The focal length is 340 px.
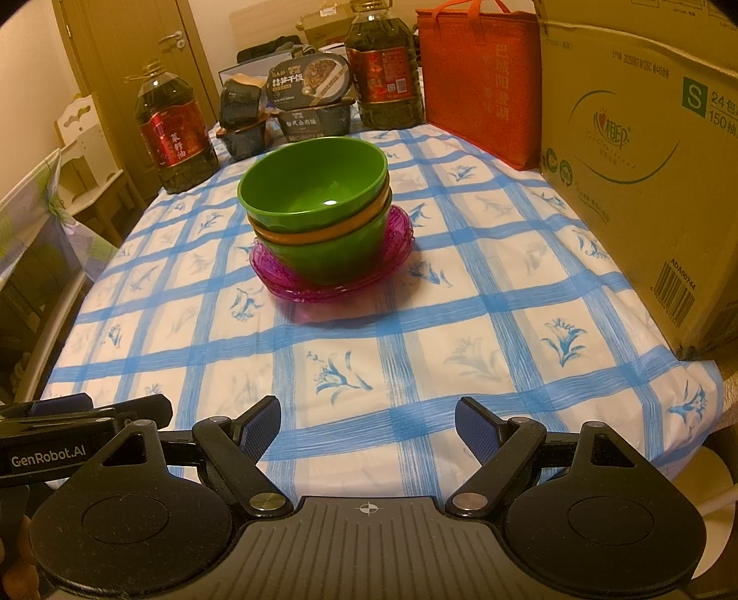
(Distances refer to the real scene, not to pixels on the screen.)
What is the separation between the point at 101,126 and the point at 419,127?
1.738 metres

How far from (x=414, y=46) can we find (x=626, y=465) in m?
0.863

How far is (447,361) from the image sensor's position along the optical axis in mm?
312

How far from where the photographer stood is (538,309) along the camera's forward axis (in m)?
0.329

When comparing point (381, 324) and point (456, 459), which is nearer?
point (456, 459)

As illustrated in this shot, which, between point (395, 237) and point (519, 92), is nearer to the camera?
point (395, 237)

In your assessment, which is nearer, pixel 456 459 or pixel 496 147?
pixel 456 459

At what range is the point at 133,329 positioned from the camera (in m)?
0.418

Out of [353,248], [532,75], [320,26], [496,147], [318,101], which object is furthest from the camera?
[320,26]

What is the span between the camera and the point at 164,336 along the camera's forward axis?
0.397m

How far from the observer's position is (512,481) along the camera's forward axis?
0.212 ft

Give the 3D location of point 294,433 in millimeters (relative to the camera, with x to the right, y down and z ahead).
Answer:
(-64, 100, 290)

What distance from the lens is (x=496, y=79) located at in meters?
0.446

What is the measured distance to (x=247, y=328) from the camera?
1.245 ft

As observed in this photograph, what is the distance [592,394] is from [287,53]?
123.3cm

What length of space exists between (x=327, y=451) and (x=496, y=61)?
604 mm

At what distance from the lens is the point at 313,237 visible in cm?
29.9

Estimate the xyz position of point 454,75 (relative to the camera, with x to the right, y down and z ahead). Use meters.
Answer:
(0.171, -0.477, 0.536)

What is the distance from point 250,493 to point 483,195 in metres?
0.514

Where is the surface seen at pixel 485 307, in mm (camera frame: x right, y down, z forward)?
(122, -13, 342)

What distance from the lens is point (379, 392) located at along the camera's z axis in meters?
0.293

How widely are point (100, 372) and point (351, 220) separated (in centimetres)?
40.2

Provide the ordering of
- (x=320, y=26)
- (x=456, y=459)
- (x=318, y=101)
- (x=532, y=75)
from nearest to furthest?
(x=456, y=459)
(x=532, y=75)
(x=318, y=101)
(x=320, y=26)
